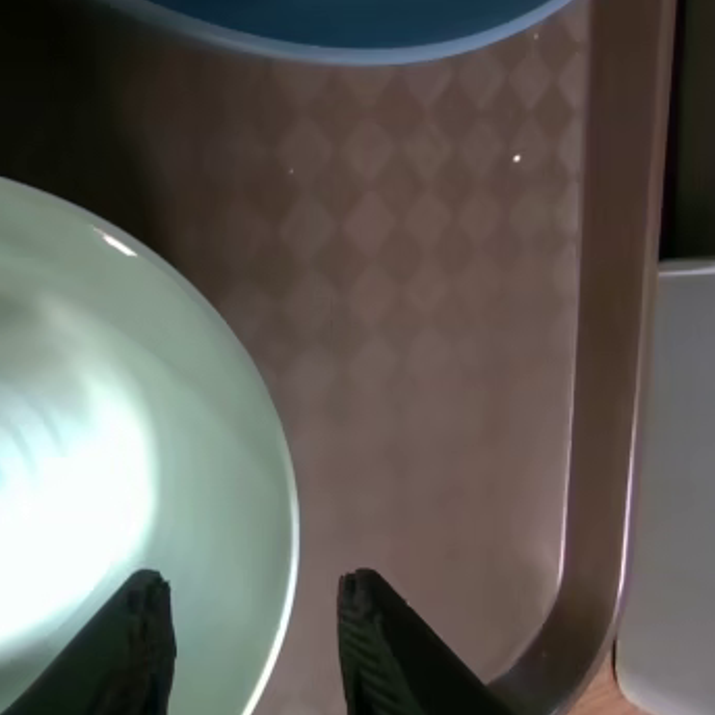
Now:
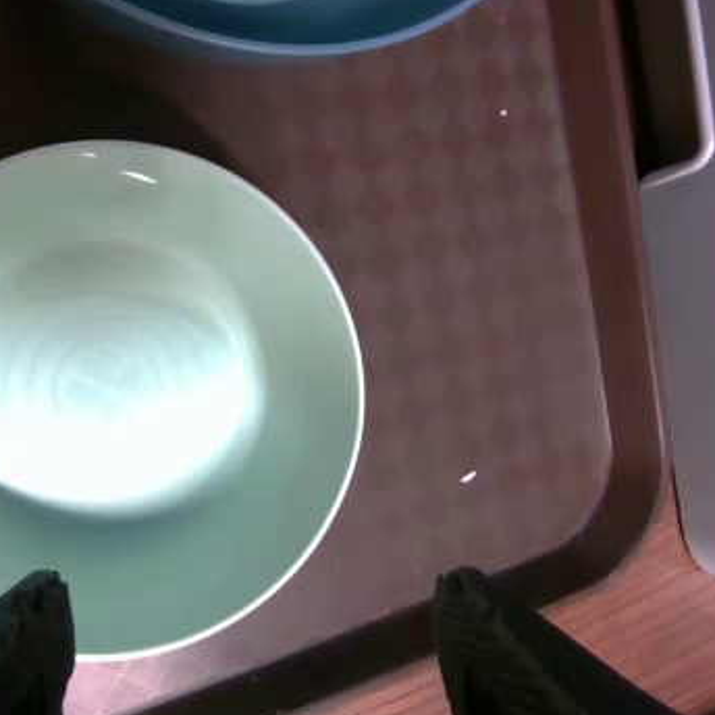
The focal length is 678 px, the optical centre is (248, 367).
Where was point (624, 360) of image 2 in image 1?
[596, 476]
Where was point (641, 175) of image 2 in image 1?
[661, 259]
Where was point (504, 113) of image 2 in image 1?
[516, 158]
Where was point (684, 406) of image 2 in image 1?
[648, 532]
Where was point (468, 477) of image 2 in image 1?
hidden
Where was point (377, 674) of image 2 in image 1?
out of view
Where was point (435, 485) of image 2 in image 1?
hidden
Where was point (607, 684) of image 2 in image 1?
on the gripper
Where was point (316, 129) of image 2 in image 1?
[277, 146]
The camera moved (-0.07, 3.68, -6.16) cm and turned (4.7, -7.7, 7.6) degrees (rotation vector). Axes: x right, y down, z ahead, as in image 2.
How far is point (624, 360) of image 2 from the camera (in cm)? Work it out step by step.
Match in image 1: (596, 476)
Lens distortion: small
Corrected for the turn = (596, 476) rotated by (-4.7, 7.7, -7.6) degrees = (744, 487)
Parallax in y = 487 − 360 = 127 px
Pixels from centre = 487 − 367 = 120 px
Depth = (focal length × move down − pixels from centre × move ahead) / parallax = (678 × 3.68 − 120 × (-6.16)) / 127 = (2495.04 − (-739.2)) / 127 = 3234.24 / 127 = 25.5 cm
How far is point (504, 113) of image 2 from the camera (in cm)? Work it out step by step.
Match in image 1: (516, 158)
Lens distortion: small
Corrected for the turn = (516, 158) rotated by (-4.7, 7.7, -7.6) degrees = (591, 166)
Parallax in x = 591 − 504 = 87 px
Pixels from centre = 591 − 248 = 343 px
Depth = (focal length × move right − pixels from centre × move ahead) / parallax = (678 × (-0.07) − 343 × (-6.16)) / 87 = (-47.46 − (-2112.88)) / 87 = 2065.42 / 87 = 23.7 cm
